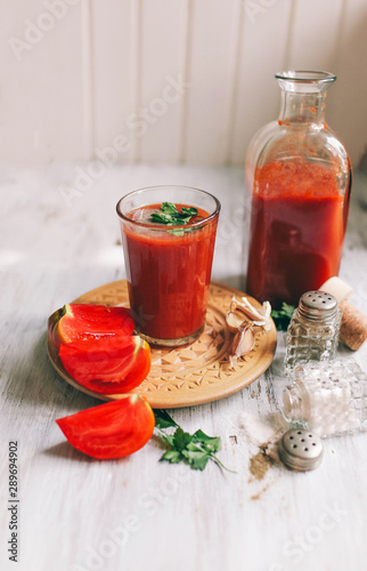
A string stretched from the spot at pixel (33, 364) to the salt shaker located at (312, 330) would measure 22.3 centimeters.
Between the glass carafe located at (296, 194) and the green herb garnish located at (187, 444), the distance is 23.3 centimeters.
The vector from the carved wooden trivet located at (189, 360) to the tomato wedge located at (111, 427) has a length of 10.0 centimeters.
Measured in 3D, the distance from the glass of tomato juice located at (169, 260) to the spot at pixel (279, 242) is 12.2 centimeters.
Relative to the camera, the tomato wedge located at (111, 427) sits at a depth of 60.4 centimeters.
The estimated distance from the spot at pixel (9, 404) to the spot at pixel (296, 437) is 21.4 centimeters.
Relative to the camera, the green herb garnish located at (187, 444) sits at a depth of 60.9 centimeters.
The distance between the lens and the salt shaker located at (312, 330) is 67.5 centimeters.
